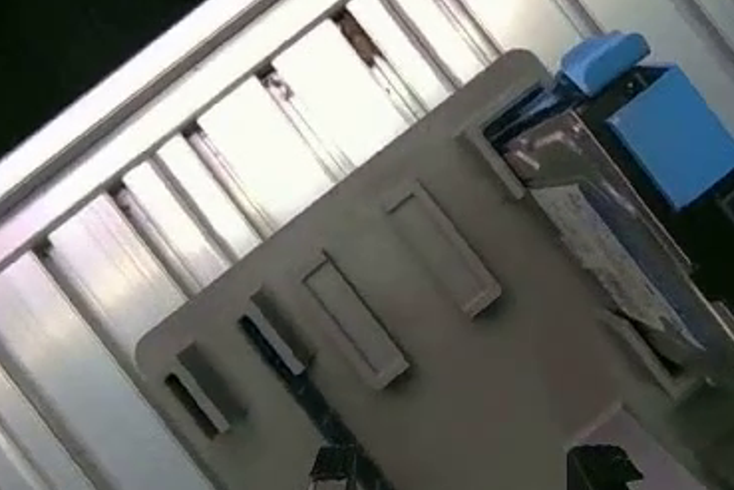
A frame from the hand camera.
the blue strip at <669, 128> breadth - 2.6 cm
